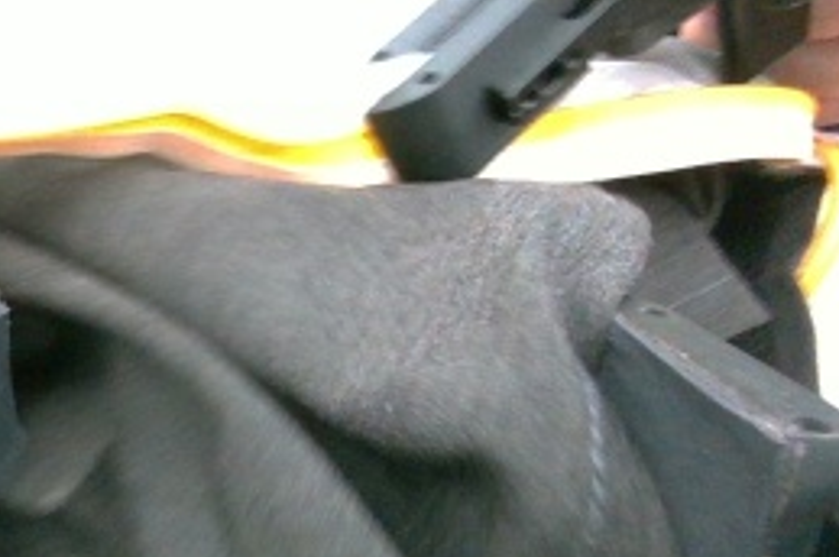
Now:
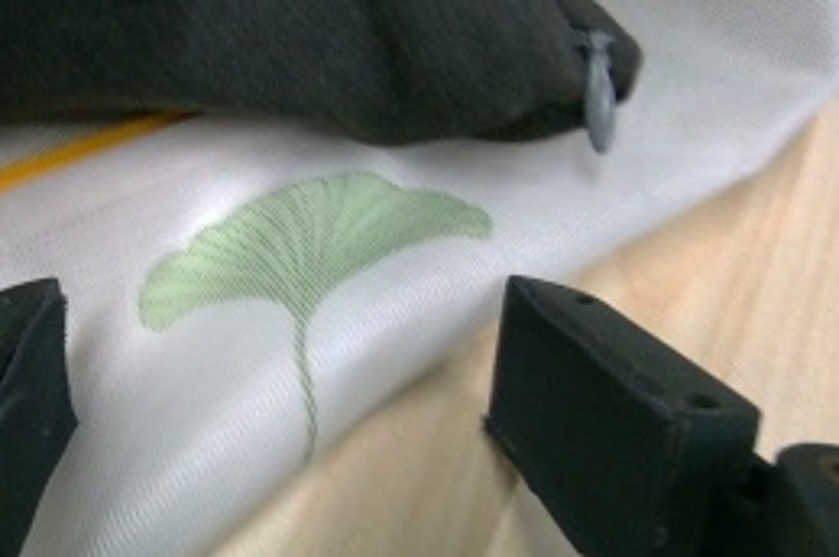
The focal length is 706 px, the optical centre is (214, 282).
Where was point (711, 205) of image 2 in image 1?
out of view
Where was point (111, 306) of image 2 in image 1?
out of view
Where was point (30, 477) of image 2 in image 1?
on the gripper
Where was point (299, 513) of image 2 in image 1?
out of view
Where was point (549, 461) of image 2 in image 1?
on the gripper
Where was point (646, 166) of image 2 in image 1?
out of view
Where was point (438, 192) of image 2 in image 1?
out of view
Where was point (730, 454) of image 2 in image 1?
on the gripper
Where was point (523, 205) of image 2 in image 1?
out of view
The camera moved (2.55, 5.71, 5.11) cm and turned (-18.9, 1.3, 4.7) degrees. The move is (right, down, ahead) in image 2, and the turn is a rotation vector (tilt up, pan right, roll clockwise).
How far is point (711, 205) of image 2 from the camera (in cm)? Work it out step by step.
In image 1: out of view, so can't triangulate
Estimated depth ~ 12.6 cm
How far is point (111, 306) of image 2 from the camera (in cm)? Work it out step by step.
In image 1: out of view, so can't triangulate
Estimated depth ~ 10.8 cm
